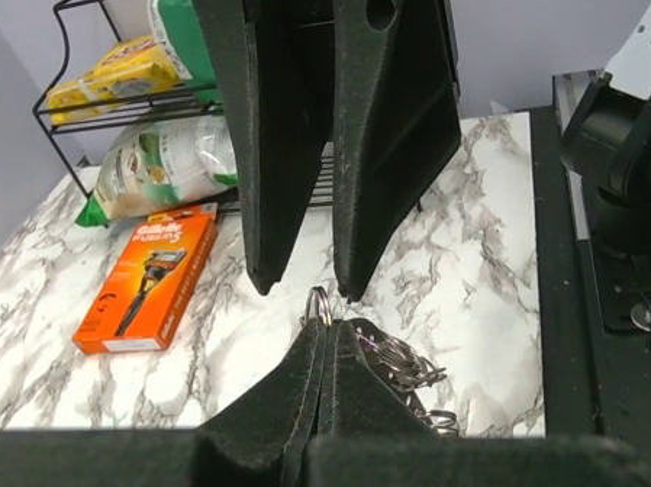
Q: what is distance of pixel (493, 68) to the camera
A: roughly 72.5 cm
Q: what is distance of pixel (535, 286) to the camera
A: roughly 48.7 cm
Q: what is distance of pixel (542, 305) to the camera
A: roughly 47.5 cm
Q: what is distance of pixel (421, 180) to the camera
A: roughly 19.7 cm
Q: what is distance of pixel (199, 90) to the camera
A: roughly 59.9 cm
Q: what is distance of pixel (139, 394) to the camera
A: roughly 52.8 cm
